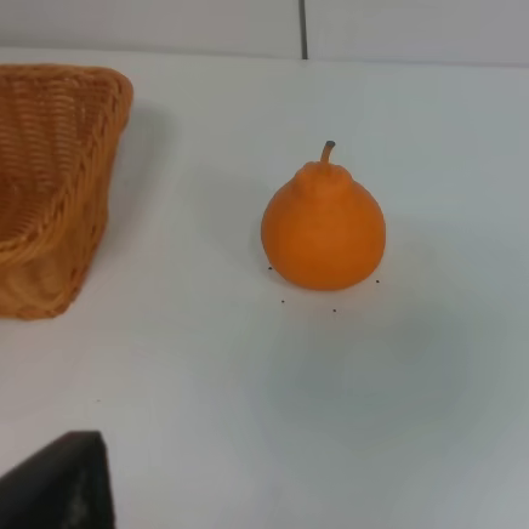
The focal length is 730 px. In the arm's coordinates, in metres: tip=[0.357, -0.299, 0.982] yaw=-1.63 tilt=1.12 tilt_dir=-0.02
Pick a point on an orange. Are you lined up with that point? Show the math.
Orange: at (325, 226)
Where the gripper would land if lowered vertically: below the image
Error right in the image ≈ -0.043 m
Error up in the image ≈ 0.281 m
Image right, in the arm's axes = (cos(yaw), sin(yaw)) = (cos(-1.63), sin(-1.63)) = (-0.059, -0.998)
Image up, in the arm's axes = (-sin(yaw), cos(yaw)) = (0.998, -0.059)
Move = error right × image right + error up × image up = -0.043 × (-0.059, -0.998) + 0.281 × (0.998, -0.059) = (0.283, 0.026) m
New position = tip + move = (0.357, -0.299) + (0.283, 0.026) = (0.640, -0.273) m
Distance to move = √(0.283² + 0.026²) = 0.284 m
Lined up (within 0.02 m)? 0.284 ≥ 0.02, so no
